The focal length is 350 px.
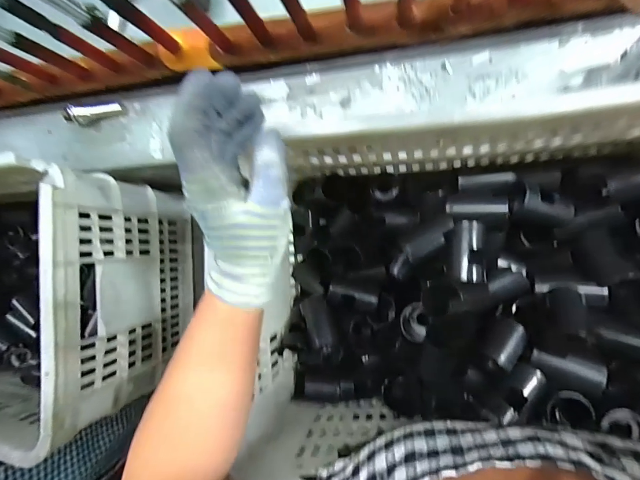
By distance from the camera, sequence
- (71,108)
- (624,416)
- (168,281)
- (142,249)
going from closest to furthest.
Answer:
1. (624,416)
2. (71,108)
3. (142,249)
4. (168,281)

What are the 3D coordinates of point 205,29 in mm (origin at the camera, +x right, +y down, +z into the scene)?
(-122, -224, 372)

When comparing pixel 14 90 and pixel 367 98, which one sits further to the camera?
pixel 14 90

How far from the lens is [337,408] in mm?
467

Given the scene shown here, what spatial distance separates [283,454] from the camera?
36.6cm

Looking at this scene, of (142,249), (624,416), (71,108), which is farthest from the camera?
(142,249)

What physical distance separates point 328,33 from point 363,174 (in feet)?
0.553

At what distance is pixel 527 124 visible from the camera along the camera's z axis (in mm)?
313

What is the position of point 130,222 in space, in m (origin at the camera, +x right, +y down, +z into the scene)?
(-0.282, -0.026, 0.519)

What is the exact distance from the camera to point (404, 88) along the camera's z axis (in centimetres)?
39.2

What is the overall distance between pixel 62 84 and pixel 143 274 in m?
0.279

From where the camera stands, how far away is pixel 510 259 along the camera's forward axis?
46.7 cm

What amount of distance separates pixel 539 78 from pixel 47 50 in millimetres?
551

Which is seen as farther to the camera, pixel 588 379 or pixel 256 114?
pixel 588 379

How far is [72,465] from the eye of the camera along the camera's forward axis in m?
0.495

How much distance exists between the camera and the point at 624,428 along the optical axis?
330 millimetres

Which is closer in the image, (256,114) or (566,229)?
(256,114)

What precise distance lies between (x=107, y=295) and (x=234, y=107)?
34.7 centimetres

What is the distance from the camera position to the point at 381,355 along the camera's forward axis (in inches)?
18.08

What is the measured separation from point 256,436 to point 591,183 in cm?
46.8

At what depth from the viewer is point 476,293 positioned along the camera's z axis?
1.295 feet

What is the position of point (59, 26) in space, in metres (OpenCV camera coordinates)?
(-0.277, -0.227, 0.371)

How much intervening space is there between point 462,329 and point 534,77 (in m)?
0.277
